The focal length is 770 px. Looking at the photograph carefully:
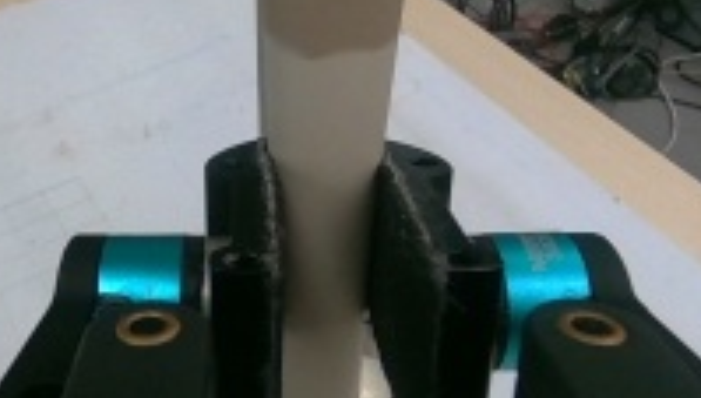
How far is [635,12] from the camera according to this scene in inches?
67.55

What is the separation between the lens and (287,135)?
0.092 meters

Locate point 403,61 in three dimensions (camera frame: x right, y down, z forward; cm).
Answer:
(3.6, -9.8, 55.5)

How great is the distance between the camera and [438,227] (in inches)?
3.34

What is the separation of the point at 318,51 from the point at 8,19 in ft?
1.847

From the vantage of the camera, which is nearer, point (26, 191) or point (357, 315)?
point (357, 315)

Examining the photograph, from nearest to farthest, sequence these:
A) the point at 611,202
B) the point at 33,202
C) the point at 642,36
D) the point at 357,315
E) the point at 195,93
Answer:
1. the point at 357,315
2. the point at 33,202
3. the point at 611,202
4. the point at 195,93
5. the point at 642,36

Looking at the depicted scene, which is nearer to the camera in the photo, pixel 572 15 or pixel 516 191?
pixel 516 191

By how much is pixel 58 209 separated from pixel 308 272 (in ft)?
1.232

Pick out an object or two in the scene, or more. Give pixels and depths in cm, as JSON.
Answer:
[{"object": "spatula", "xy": [325, 22], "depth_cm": 8.3}]

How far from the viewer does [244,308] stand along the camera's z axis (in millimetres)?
78

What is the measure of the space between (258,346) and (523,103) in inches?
19.33

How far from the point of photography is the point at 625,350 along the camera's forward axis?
69 mm

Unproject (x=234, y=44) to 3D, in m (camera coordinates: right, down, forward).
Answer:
(-0.087, -0.115, 0.561)

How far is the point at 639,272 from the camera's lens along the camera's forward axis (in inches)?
17.26

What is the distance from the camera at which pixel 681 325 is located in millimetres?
417

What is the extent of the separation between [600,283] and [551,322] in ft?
0.044

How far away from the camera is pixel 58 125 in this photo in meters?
0.487
